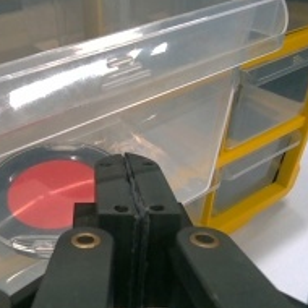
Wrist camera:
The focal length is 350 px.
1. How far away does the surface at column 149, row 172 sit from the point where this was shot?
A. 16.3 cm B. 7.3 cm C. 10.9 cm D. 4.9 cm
C.
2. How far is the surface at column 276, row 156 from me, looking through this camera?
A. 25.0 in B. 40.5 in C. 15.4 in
C.
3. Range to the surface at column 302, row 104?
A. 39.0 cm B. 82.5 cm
A.
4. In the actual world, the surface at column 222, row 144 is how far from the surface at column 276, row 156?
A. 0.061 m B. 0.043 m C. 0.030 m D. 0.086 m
D.
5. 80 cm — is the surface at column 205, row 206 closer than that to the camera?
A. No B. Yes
B.
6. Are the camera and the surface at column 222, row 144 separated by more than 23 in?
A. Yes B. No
B.
